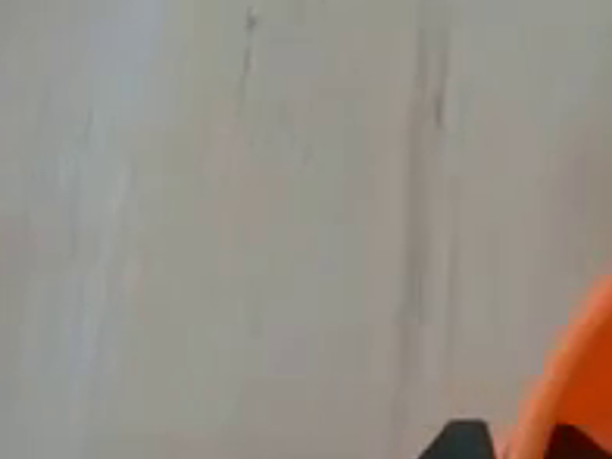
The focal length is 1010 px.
1. Tell me the distance from the viewpoint to the spot at (x=73, y=7). [millimeters] A rough figure will do.
175 millimetres.
2. Depth of the spot at (x=376, y=223) from the viewer in millimeters? A rough figure will do.
162 millimetres.
3. Using depth, how far is the spot at (x=376, y=223) from the spot at (x=173, y=260) in millimeters? A rough figure will do.
32 millimetres.
4. Please estimate how far the spot at (x=151, y=313) lies from the spot at (x=104, y=326). [millimeters] A rough figure will do.
7 millimetres.
5. How far apart, point to point, are the spot at (x=469, y=348) and the spot at (x=441, y=357) in millimeters? A rough figure will do.
5 millimetres.
